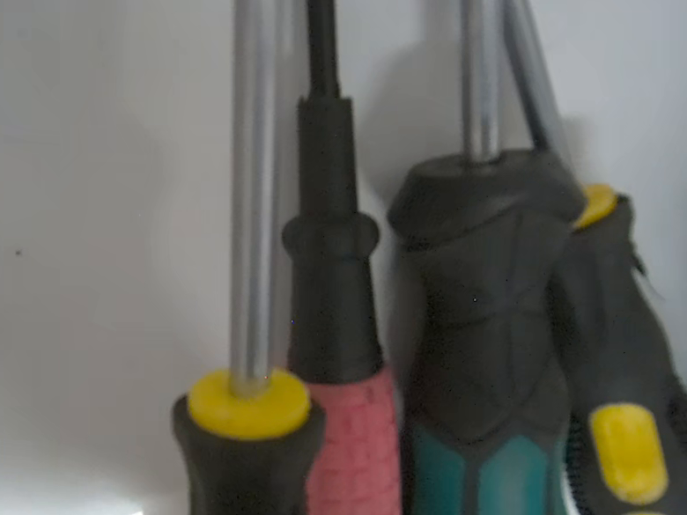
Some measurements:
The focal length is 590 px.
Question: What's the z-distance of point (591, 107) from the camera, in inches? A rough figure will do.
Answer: 5 in

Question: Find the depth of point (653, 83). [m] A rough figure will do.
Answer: 0.12 m

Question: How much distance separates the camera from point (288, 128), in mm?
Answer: 101 mm

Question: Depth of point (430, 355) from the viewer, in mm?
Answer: 108 mm

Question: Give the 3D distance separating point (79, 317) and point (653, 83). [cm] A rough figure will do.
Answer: 11 cm

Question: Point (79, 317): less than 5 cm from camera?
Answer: No

